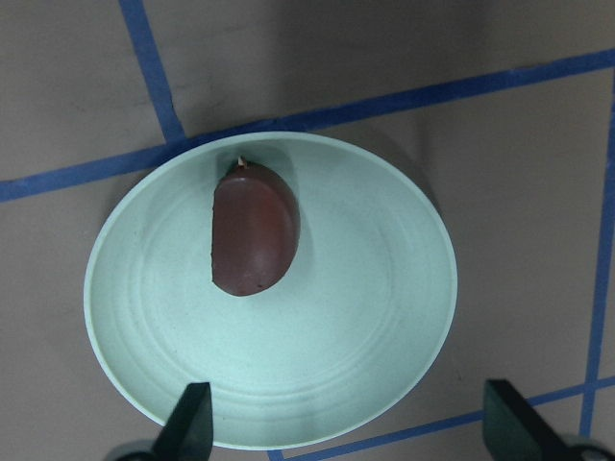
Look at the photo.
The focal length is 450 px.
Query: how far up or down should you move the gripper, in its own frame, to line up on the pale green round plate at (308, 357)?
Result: 3.7 cm down
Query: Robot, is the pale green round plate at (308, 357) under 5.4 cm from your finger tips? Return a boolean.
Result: False
